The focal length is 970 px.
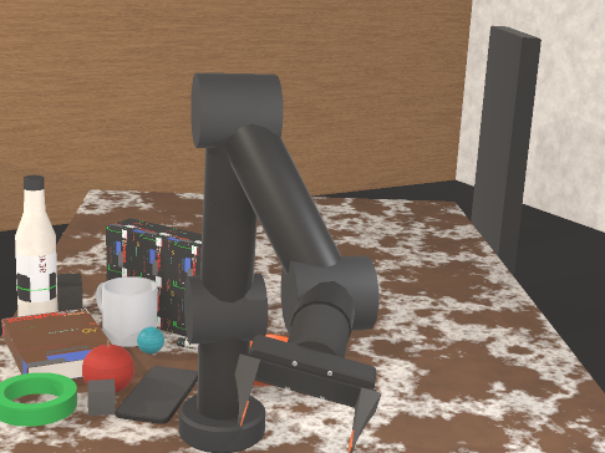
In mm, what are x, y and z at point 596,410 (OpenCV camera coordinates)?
(408, 255, 1326)

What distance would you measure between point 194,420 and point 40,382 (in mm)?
250

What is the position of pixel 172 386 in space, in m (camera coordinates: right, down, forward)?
(-0.177, 0.218, 1.324)

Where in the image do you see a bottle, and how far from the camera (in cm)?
(35, 253), 148.7 cm

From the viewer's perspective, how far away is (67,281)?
1564 millimetres

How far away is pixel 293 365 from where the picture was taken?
0.90m

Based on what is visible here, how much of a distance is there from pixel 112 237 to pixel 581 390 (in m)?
0.75

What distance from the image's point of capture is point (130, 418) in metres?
1.24

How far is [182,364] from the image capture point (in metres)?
1.41

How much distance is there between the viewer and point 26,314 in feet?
4.97

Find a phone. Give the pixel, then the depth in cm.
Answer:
[158,395], 129.7 cm

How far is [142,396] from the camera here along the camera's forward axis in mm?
1292

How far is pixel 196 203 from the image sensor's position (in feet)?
7.36

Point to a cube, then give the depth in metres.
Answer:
(101,397), 1.248 metres

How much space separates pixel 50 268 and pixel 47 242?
0.04m

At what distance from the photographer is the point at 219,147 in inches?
41.73

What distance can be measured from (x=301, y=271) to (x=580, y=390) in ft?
1.89
